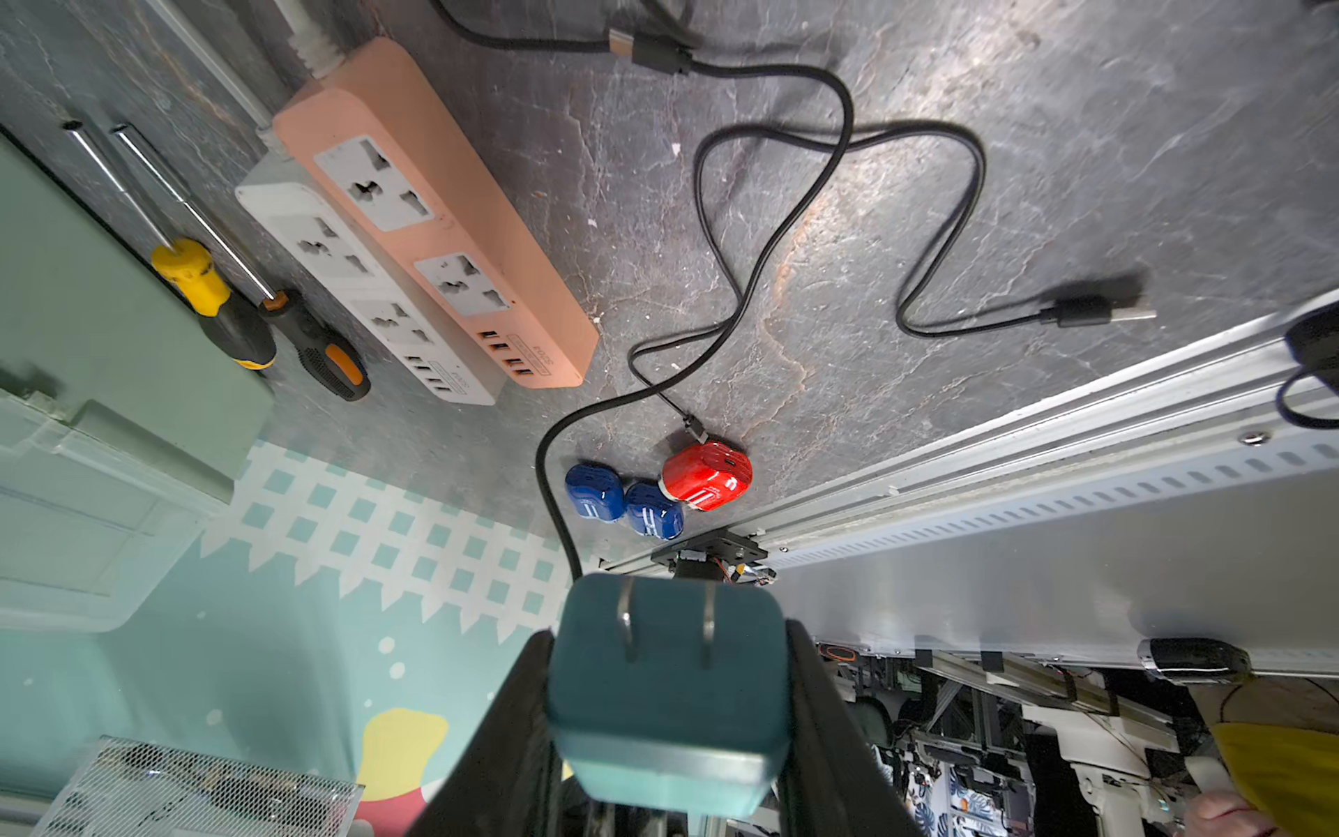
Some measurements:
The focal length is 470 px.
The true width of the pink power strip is 2 inches.
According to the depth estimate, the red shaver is 13 inches from the camera.
